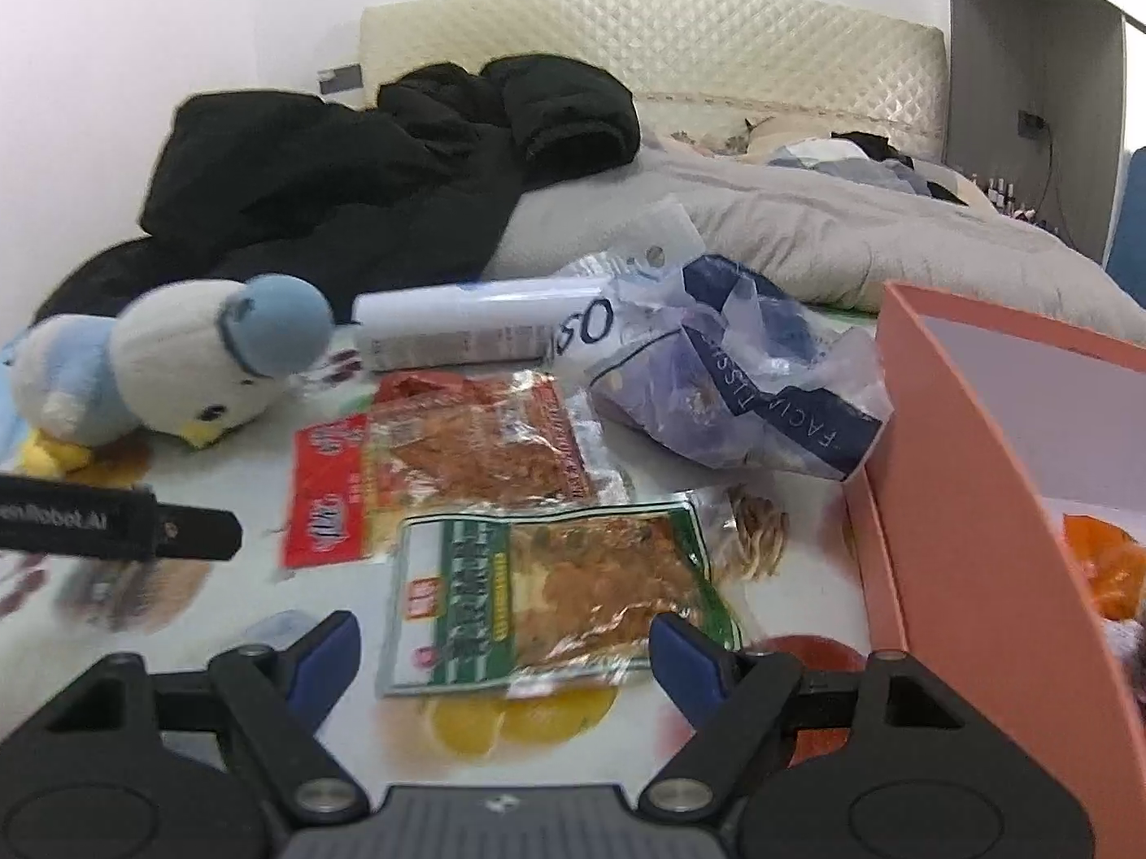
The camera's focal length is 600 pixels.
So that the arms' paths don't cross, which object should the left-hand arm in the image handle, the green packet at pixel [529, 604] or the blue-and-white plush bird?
The blue-and-white plush bird.
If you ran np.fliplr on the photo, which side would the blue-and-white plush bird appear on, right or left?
Right.
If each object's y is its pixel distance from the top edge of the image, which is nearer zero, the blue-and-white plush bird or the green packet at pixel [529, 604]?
The blue-and-white plush bird.
